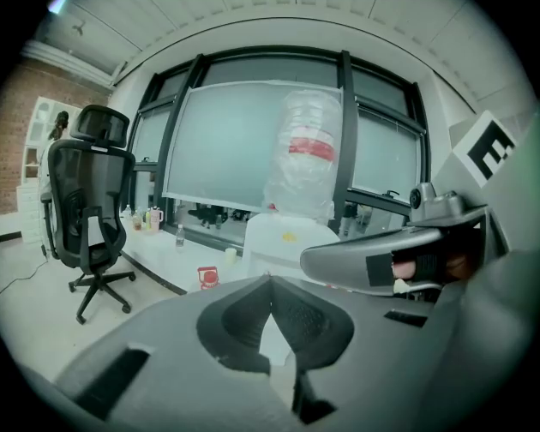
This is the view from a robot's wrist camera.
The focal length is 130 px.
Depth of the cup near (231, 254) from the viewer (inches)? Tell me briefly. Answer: Approximately 36.5 in.
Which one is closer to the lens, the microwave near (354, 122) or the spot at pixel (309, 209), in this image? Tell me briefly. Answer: I can't tell, because I don't see any microwave.
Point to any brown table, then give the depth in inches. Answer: I can't spot any brown table.
